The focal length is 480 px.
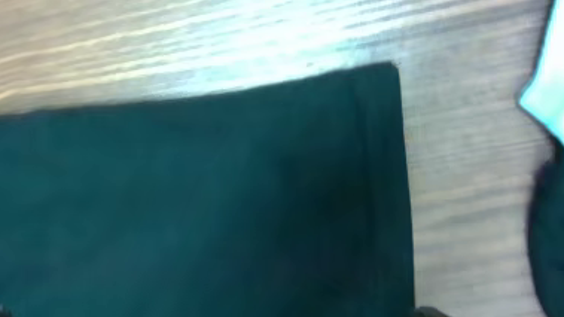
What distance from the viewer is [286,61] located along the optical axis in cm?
25.5

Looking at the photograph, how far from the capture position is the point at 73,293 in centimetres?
27.2

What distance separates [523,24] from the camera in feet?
0.81

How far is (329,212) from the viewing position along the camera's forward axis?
0.843ft

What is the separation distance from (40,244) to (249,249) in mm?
127

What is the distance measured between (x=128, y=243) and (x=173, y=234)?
2.8 cm

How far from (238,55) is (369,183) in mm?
95

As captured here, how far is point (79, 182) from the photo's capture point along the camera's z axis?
0.27 m

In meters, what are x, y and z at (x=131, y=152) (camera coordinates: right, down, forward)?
(-0.085, -0.003, 0.264)

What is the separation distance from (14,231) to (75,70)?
10.5 centimetres

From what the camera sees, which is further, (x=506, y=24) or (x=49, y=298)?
(x=49, y=298)

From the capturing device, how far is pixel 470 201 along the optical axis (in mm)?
253

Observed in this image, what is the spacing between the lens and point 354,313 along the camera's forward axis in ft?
0.85

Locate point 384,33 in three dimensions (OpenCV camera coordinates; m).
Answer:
(0.050, -0.062, 0.251)

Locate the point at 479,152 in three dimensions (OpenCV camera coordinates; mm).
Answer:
(94, -3, 251)

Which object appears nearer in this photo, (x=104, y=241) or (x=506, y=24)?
(x=506, y=24)

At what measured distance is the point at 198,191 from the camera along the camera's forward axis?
262mm

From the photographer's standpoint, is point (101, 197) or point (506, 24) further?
point (101, 197)

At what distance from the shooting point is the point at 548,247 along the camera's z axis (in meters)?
0.24

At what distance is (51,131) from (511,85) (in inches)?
9.60

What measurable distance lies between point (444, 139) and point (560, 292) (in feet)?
0.29
